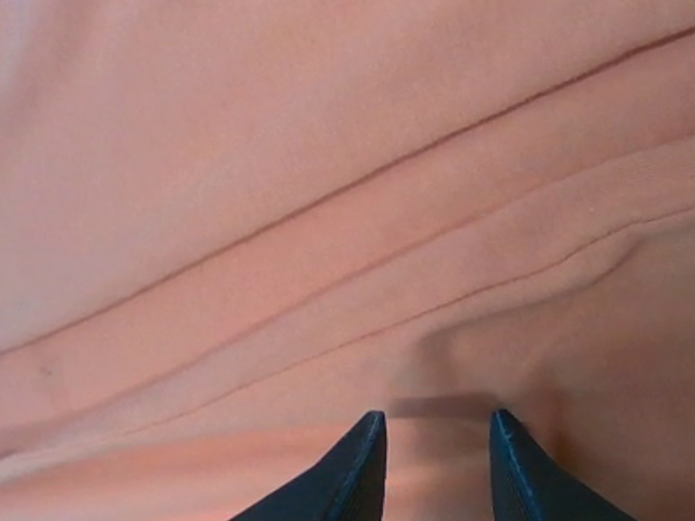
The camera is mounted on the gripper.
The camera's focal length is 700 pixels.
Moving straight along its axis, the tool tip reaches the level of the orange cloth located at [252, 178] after 5 centimeters.
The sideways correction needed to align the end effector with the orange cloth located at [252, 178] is 4 centimeters to the left.
